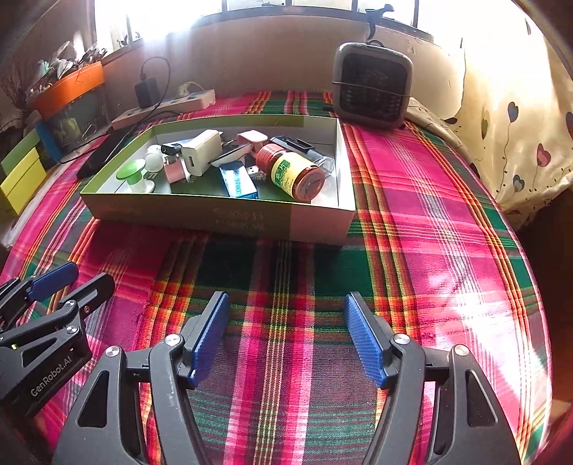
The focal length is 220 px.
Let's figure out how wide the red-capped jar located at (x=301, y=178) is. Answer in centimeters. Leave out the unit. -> 3.0
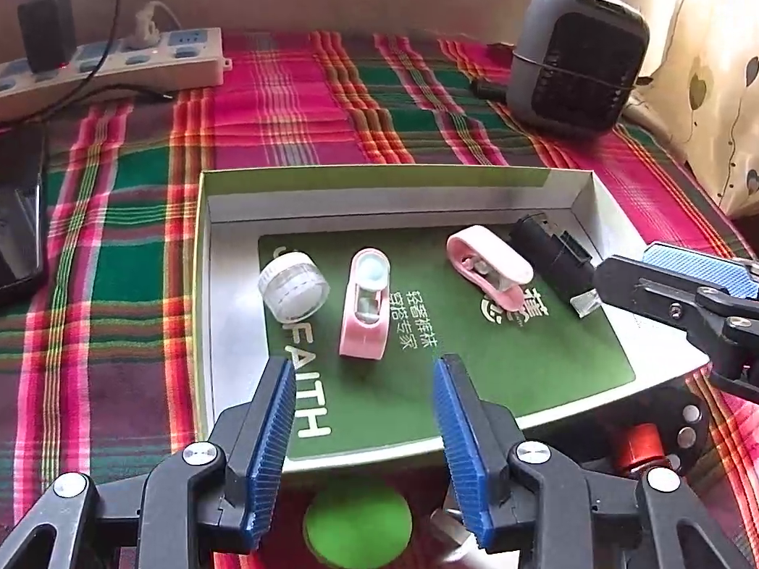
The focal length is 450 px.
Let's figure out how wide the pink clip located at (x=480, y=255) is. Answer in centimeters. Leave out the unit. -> 2.6
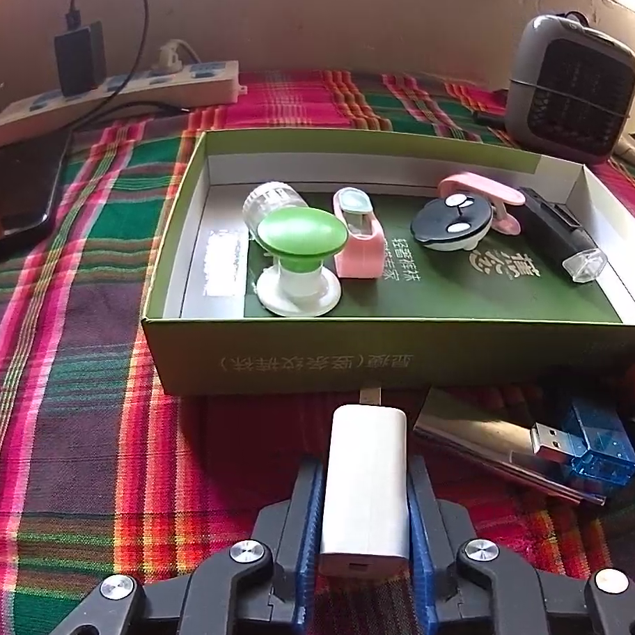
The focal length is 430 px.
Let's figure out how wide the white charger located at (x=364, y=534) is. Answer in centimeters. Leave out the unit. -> 1.9
